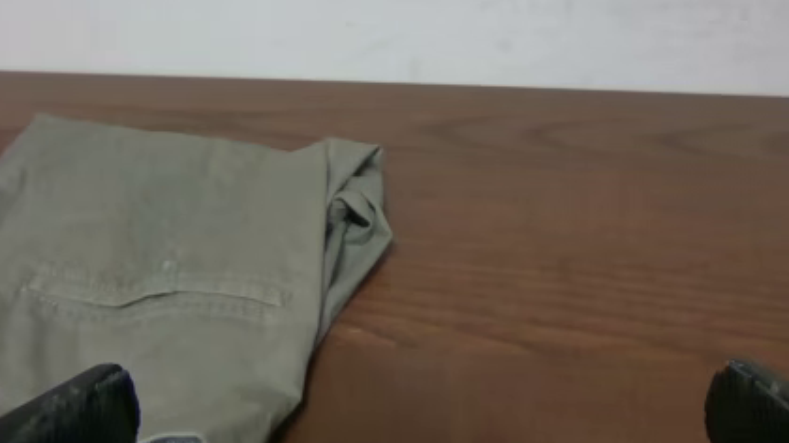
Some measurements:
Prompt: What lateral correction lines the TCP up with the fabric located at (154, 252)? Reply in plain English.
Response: Roughly 15.0cm to the left.

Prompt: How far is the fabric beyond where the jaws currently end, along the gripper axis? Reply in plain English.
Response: 21.2cm in the pointing direction.

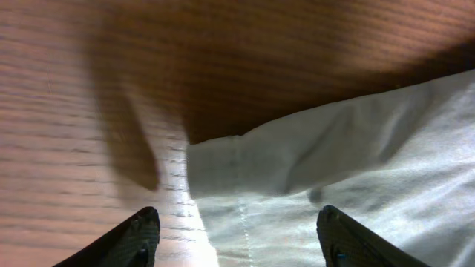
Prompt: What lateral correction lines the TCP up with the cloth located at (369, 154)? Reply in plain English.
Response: Roughly 5.8cm to the right.

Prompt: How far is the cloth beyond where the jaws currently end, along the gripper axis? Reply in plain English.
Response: 2.0cm in the pointing direction.

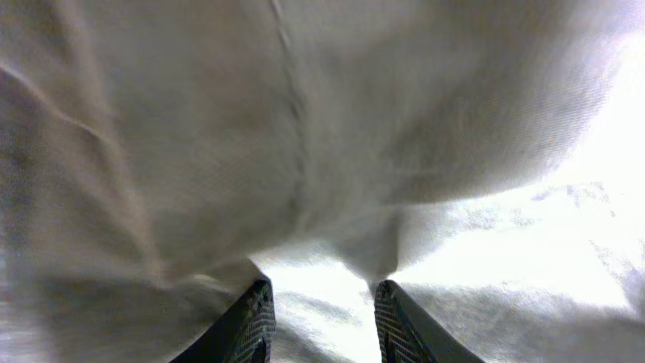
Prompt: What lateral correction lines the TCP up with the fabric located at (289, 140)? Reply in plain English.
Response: Roughly 0.8cm to the left.

